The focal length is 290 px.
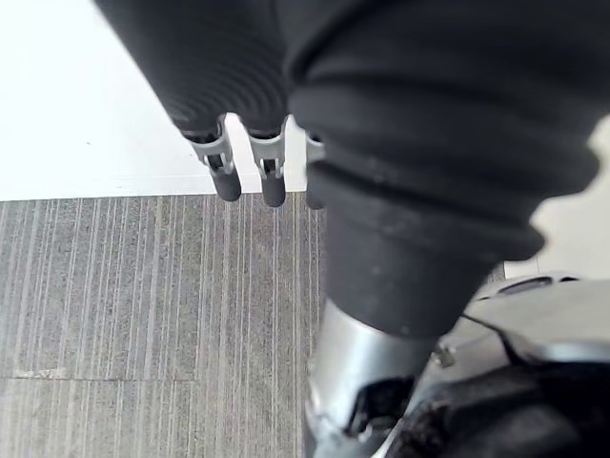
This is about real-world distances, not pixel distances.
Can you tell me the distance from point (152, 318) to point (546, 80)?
673 millimetres

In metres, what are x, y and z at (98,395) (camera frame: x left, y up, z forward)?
(0.417, -0.308, 0.554)

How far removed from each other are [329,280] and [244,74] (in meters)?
0.064

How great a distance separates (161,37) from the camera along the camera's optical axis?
0.071m

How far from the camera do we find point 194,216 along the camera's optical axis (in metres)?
0.621

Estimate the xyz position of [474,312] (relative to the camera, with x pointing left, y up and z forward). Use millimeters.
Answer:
(-80, -38, 144)

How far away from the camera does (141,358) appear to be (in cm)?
56.8

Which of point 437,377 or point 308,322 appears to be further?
point 308,322

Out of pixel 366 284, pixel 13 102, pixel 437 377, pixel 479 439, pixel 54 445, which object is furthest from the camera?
pixel 54 445

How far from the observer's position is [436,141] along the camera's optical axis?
4.5 cm

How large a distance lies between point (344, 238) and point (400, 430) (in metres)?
0.081

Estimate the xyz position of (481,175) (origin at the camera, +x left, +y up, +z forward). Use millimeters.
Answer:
(-27, 10, 47)

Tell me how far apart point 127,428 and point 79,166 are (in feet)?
1.623

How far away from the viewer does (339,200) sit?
0.057 metres

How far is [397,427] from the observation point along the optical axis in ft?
0.322

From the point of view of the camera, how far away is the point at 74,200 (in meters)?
0.625

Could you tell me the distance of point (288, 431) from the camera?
54.6 cm

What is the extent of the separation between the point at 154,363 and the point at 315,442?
23.83 inches

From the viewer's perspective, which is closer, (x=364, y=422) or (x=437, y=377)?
(x=364, y=422)

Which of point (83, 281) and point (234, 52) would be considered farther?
point (83, 281)

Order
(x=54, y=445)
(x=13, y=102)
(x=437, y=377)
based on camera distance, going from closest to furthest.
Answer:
(x=437, y=377), (x=13, y=102), (x=54, y=445)

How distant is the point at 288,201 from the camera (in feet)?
2.061

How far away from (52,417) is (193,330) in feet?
1.020
